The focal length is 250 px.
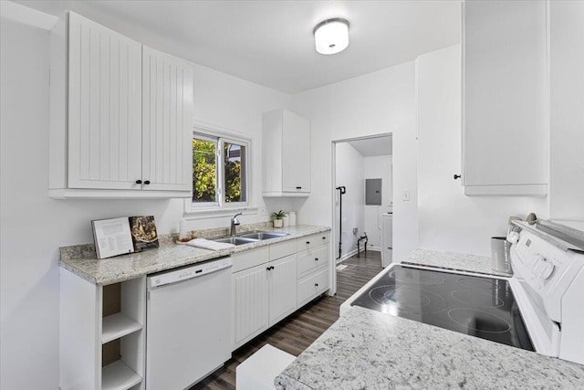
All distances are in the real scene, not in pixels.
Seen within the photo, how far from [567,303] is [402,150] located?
7.85 ft

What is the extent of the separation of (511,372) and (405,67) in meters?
2.87

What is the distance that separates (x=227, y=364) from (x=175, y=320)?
2.35 ft

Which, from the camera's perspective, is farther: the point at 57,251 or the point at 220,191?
the point at 220,191

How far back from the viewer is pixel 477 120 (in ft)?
3.75

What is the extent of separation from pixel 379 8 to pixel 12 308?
10.2 feet

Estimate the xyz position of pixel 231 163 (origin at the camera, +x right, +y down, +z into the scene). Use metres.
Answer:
(-0.71, -0.36, 2.99)

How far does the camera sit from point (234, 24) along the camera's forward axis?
201cm

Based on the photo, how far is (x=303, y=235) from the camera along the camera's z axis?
2.77m

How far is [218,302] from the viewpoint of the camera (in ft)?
6.07

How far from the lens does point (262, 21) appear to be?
1975 mm

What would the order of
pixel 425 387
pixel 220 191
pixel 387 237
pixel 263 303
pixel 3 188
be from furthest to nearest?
pixel 387 237 → pixel 220 191 → pixel 263 303 → pixel 3 188 → pixel 425 387

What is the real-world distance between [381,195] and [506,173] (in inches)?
203

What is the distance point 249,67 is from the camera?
2.73 metres

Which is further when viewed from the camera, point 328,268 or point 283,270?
point 328,268

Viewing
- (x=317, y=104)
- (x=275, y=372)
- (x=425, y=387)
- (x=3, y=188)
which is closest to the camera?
(x=425, y=387)

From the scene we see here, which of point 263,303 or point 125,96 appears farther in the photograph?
point 263,303

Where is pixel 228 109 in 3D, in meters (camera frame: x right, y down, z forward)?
(-0.71, -0.96, 2.84)

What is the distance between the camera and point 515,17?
1.08m

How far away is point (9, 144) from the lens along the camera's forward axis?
1.56 metres

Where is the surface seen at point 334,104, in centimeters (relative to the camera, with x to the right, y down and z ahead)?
(55, -117, 328)

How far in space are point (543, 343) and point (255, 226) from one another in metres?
2.65

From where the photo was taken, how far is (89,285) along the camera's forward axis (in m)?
1.38
